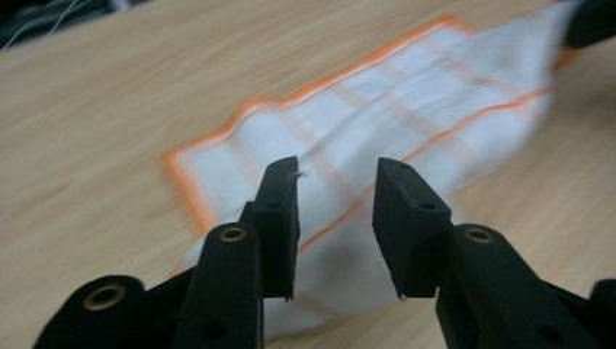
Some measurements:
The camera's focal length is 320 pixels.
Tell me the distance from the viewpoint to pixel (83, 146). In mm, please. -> 214 mm
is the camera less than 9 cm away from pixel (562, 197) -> no
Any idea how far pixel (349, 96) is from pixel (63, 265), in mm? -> 200 mm
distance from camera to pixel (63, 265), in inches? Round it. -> 7 in
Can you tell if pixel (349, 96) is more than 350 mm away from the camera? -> no
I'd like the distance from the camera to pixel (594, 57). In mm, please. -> 236 mm
